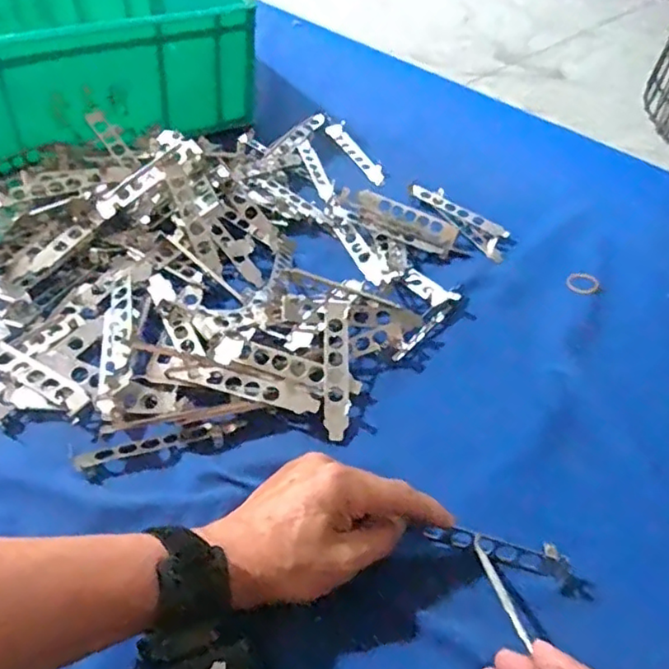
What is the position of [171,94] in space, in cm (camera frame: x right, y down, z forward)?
(-18.6, -27.5, 70.1)

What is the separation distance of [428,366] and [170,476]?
0.23 meters

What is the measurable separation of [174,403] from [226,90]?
443 millimetres

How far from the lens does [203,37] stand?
2.223ft

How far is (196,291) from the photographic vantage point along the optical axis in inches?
21.67

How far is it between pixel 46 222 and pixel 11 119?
0.14 m

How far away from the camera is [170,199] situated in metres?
0.60

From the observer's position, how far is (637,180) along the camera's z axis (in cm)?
75.6

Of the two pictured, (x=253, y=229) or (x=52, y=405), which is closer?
(x=52, y=405)

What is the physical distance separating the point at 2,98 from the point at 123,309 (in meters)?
0.28

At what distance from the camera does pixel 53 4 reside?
0.82 m

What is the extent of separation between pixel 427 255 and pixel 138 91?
36.8cm

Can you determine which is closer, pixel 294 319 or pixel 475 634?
pixel 475 634

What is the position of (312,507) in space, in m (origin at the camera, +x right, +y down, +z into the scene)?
(-0.012, 0.098, 0.345)

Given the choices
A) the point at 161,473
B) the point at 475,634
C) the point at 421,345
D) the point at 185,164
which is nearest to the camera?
the point at 475,634

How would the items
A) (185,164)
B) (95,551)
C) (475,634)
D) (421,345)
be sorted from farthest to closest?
(185,164) > (421,345) > (475,634) > (95,551)

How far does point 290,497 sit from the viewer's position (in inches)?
13.93

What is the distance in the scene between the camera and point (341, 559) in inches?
13.63

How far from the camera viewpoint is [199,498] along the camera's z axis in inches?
16.47

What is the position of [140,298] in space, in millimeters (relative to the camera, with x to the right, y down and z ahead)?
(-169, -31, 534)

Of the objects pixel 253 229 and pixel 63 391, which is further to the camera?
pixel 253 229

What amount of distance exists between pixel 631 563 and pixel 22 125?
682mm

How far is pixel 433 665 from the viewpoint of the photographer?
356mm
